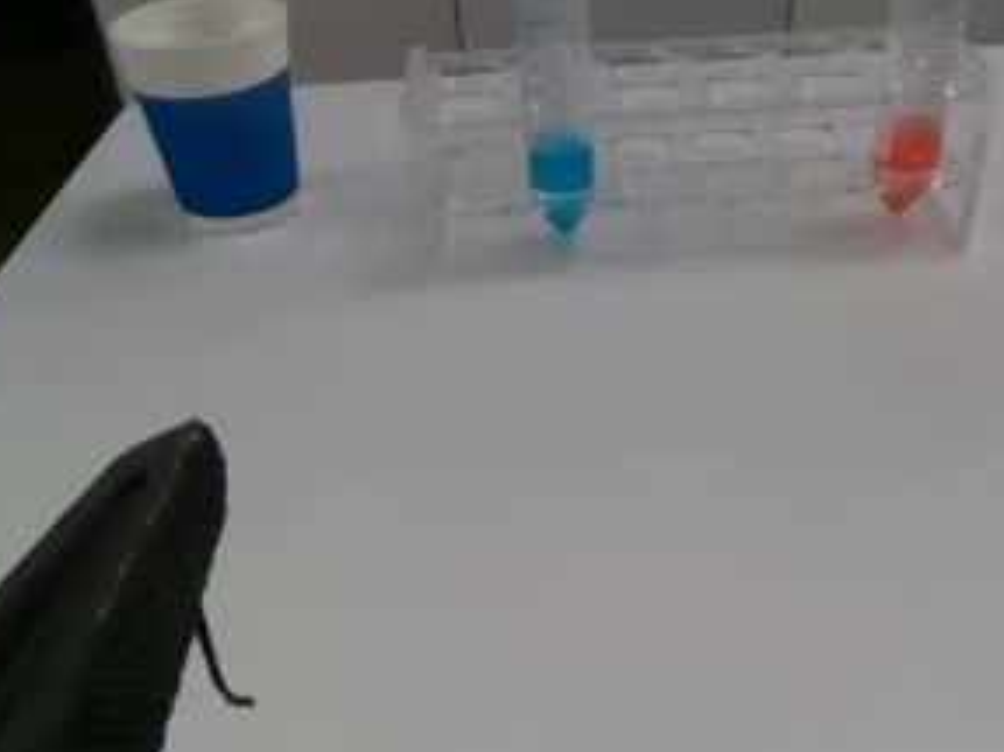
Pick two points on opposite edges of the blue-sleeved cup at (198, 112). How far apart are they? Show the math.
Actual span ≈ 6.3 cm
Edge pixels: (148, 116), (291, 105)
Span in pixels = √((291 − 148)² + (116 − 105)²) = 143 px
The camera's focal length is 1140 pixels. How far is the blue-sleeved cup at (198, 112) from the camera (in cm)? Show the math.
Depth = focal length × actual span ÷ span in pixels = 1140 × 6.3 ÷ 143 = 50.2 cm
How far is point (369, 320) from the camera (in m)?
0.470
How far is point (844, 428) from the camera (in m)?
0.397
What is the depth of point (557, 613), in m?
0.339
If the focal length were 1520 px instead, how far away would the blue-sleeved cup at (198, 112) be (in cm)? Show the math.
Depth = focal length × actual span ÷ span in pixels = 1520 × 6.3 ÷ 143 = 67.0 cm
